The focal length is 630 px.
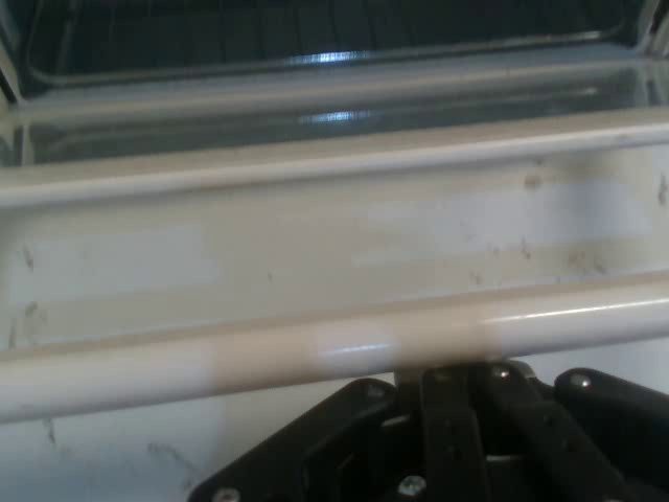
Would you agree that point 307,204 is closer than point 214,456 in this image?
No

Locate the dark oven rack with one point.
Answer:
(314,32)

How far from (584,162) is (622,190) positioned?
0.029 metres

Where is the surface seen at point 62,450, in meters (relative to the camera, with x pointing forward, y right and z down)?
(0.301, -0.129, 0.094)

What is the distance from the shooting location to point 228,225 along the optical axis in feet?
1.230

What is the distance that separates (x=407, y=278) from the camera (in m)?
0.351

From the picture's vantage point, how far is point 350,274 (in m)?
0.353

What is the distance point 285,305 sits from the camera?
34.1 centimetres

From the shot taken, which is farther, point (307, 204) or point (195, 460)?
point (307, 204)

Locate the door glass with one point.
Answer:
(251,136)

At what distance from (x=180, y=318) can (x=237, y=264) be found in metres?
0.044

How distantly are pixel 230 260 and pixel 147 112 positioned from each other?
0.124 metres

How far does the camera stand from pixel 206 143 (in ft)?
1.337

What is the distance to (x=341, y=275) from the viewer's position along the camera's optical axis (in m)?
0.353

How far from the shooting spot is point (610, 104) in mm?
419

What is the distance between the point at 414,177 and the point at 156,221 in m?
0.159

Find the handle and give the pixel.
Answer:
(314, 357)

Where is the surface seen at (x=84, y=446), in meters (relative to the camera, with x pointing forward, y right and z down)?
(0.301, -0.119, 0.093)

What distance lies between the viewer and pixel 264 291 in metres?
0.348
